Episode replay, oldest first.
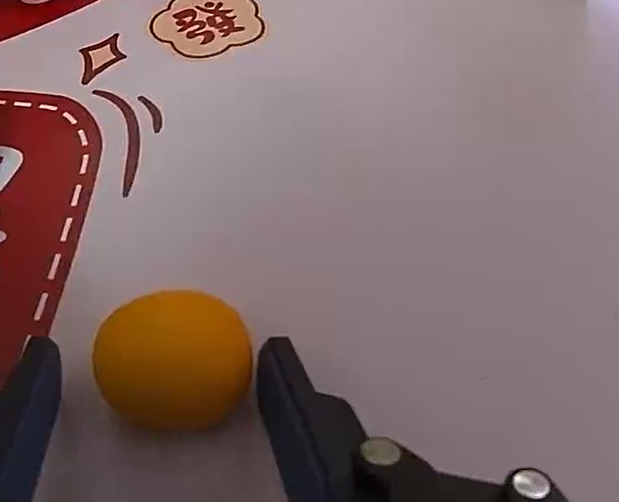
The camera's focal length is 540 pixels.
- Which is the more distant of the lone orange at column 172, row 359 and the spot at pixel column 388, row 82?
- The spot at pixel column 388, row 82
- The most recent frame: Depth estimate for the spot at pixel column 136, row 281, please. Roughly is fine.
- ~5 inches
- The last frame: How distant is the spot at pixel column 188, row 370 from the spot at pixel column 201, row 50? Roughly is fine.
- ~6 inches
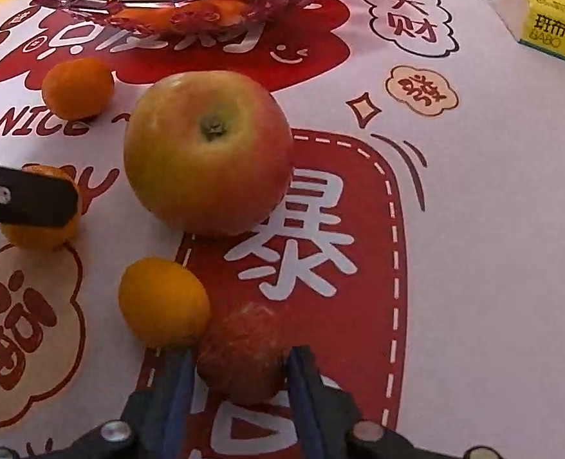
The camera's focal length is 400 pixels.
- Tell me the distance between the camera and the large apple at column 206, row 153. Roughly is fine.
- ~5 inches
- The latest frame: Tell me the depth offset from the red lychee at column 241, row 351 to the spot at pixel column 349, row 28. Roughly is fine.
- ~7 inches
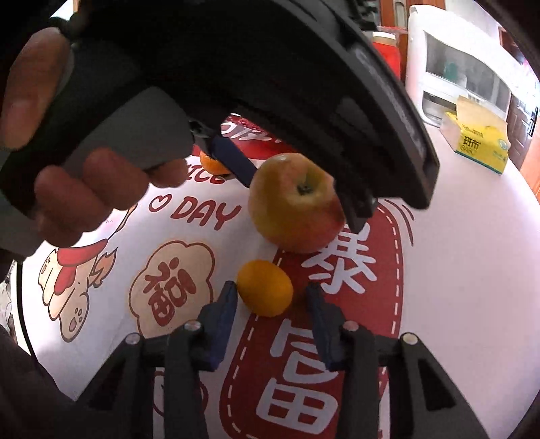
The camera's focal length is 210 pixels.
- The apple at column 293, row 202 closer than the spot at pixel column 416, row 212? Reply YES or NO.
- YES
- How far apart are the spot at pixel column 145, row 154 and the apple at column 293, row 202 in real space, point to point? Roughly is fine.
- ~3 inches
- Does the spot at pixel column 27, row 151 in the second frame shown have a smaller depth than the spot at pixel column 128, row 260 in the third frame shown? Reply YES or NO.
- NO
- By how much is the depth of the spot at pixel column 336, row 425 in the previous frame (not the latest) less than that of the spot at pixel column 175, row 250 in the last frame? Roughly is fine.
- 3 inches
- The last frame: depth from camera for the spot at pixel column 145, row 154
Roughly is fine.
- ~2 inches
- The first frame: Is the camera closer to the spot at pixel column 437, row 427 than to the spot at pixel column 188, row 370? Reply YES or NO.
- NO
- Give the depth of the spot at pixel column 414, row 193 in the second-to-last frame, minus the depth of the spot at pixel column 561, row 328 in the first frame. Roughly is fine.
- 1 inch
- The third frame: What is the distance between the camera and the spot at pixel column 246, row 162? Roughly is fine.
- ~6 inches
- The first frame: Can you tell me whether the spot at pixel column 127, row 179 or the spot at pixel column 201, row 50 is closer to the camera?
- The spot at pixel column 127, row 179
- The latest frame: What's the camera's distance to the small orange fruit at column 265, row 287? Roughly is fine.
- ~4 inches
